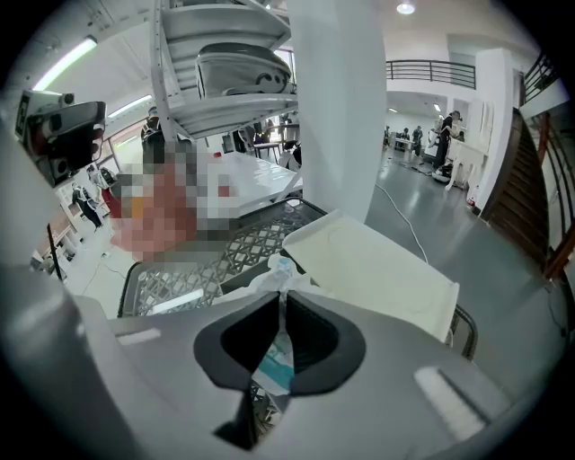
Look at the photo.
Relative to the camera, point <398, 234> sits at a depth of 76.4 cm.
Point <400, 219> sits 87.3 cm from the camera.
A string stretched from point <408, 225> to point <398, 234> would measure 18.5 cm.
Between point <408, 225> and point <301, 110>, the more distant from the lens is point <408, 225>.
